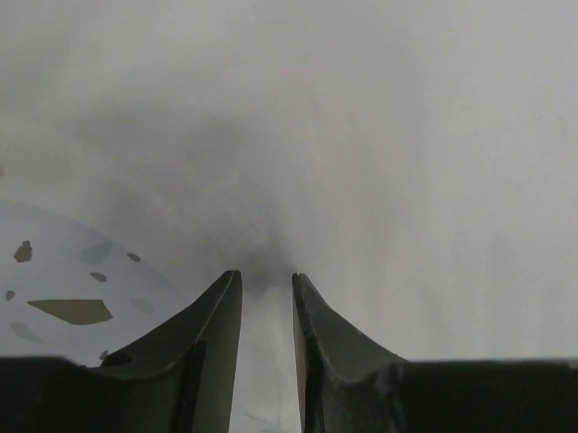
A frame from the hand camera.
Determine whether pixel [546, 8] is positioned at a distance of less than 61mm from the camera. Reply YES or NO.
NO.
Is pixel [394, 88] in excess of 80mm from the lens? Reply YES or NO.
YES.
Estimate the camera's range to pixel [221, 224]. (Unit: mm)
About 156mm.
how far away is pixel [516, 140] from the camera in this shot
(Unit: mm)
About 153mm.
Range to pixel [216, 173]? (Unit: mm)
About 148mm.
